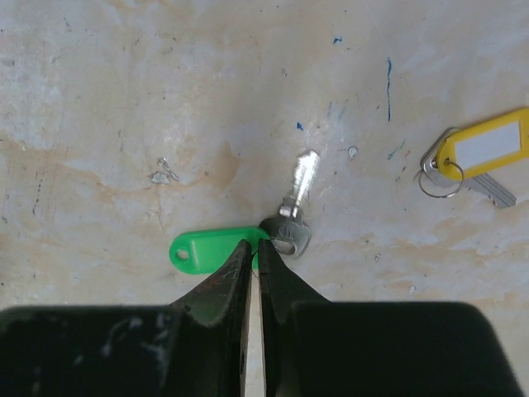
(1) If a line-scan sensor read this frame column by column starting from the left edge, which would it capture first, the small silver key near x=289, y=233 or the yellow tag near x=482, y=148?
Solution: the small silver key
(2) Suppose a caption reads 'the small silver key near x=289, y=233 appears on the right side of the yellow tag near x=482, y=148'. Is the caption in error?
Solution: yes
